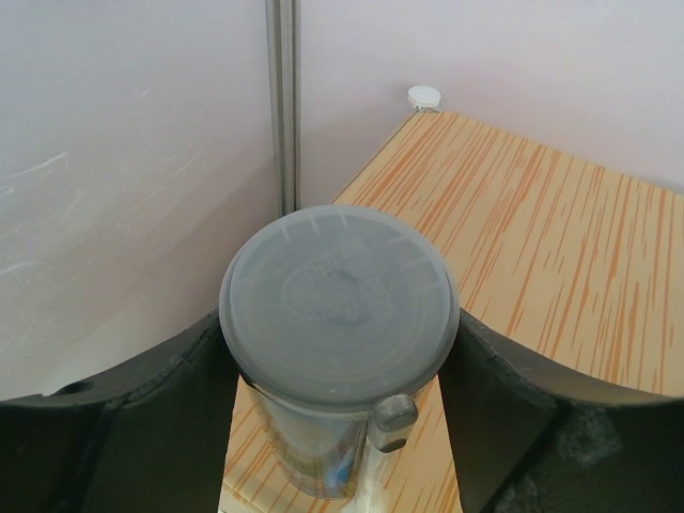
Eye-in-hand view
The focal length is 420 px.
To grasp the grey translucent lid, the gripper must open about 6.3 centimeters.
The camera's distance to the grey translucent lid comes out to 11.0 centimeters.
